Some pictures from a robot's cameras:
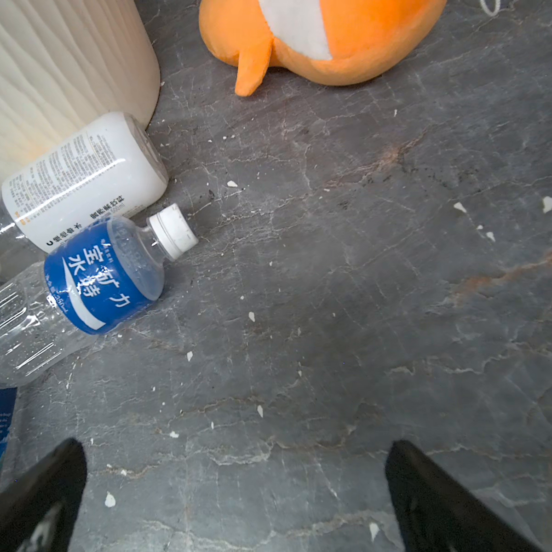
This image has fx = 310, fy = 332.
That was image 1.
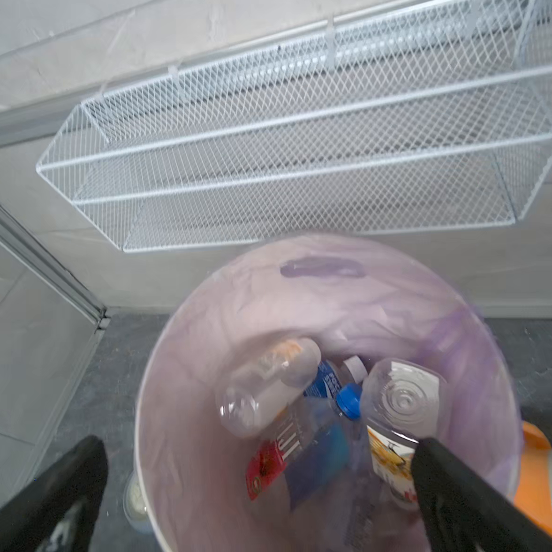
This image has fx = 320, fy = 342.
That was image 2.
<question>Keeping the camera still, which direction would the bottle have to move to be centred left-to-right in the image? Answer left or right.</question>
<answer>left</answer>
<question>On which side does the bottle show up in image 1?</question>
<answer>left</answer>
